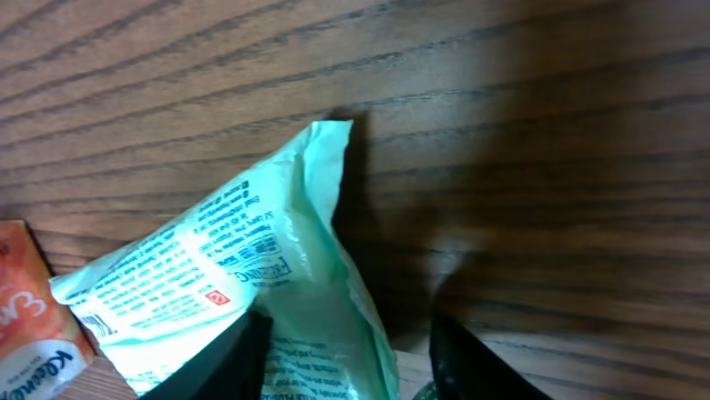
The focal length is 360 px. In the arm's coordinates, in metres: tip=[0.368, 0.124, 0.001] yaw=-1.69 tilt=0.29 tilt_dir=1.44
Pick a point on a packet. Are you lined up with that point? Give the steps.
Packet: pixel (46, 349)
Where the gripper would land: (351, 330)
Gap right in the image ≈ -0.135 m
Gap up in the image ≈ -0.049 m
Image right, in the arm's axes = (cos(yaw), sin(yaw)) = (cos(-1.69), sin(-1.69)) = (-0.119, -0.993)
Image up, in the arm's axes = (-sin(yaw), cos(yaw)) = (0.993, -0.119)
Move = gap right × image right + gap up × image up = -0.135 × (-0.119, -0.993) + (-0.049) × (0.993, -0.119) = (-0.033, 0.140) m
Goal = tip + move = (0.368, 0.124) + (-0.033, 0.140) = (0.335, 0.264) m
Distance to move = √((-0.033)² + 0.140²) = 0.144 m
Lined up (within 0.02 m)? 0.144 ≥ 0.02, so no
